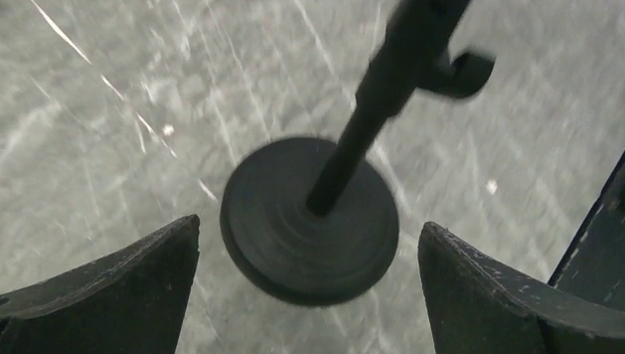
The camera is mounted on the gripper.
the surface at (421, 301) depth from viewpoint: 27.1 cm
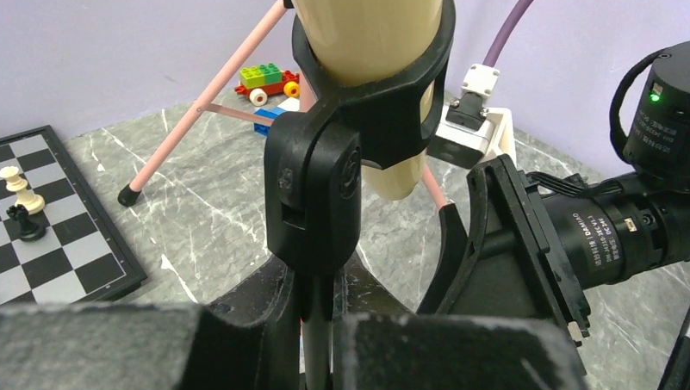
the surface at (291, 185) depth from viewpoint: 8.0 cm
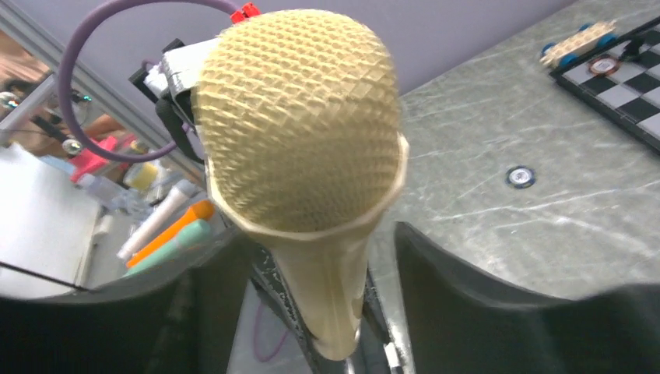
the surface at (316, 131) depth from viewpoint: 7.1 cm
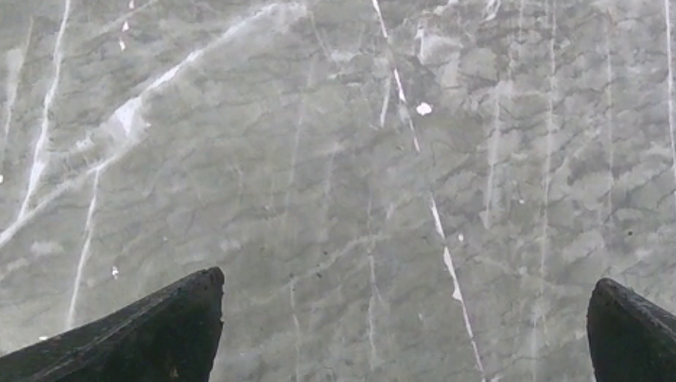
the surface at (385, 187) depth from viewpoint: 26.3 cm
